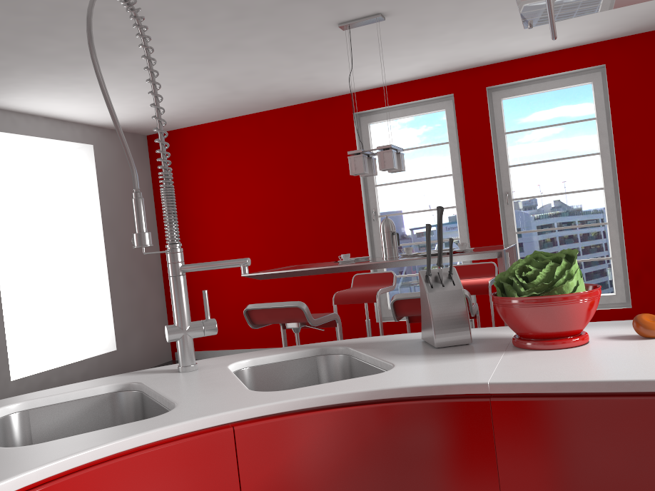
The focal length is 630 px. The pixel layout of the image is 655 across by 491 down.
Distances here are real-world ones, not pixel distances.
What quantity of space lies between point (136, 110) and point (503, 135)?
11.3 feet

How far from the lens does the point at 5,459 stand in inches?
37.7

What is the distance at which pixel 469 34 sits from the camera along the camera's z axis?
191 inches

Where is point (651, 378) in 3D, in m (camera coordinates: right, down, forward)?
(0.52, 0.21, 1.02)

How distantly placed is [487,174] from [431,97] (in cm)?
91

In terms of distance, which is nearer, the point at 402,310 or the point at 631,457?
the point at 631,457

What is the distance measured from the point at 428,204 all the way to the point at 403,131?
76 centimetres

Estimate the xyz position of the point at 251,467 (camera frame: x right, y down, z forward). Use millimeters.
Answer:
(-134, 392, 1113)

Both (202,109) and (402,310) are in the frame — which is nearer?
(402,310)

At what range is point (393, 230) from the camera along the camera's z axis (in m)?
4.16

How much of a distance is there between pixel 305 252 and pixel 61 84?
2.82 metres

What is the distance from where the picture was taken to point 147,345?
270 inches

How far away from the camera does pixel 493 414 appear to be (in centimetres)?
111

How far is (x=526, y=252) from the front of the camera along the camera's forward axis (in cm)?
590

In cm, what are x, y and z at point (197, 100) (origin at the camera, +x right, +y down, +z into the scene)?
(-121, -135, 588)

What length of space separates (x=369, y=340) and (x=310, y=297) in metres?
4.90

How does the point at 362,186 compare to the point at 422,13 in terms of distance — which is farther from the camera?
the point at 362,186

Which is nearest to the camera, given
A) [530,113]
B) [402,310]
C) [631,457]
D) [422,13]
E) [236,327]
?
[631,457]

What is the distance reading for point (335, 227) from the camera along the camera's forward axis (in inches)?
253

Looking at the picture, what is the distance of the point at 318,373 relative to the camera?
5.46 ft

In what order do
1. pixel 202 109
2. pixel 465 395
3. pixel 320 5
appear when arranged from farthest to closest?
pixel 202 109 → pixel 320 5 → pixel 465 395

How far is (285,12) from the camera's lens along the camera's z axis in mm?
3933

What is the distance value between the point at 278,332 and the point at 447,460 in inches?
223
